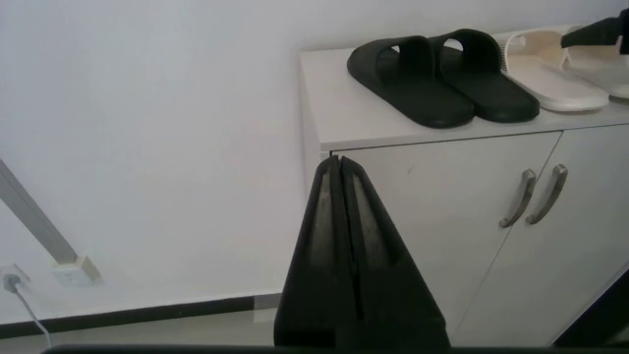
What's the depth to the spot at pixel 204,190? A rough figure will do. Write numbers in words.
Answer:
seventy-two centimetres
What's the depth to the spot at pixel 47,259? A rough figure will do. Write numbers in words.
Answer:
seventy-eight centimetres
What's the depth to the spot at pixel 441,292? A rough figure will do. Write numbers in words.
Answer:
fifty-five centimetres
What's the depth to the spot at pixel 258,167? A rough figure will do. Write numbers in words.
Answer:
seventy centimetres
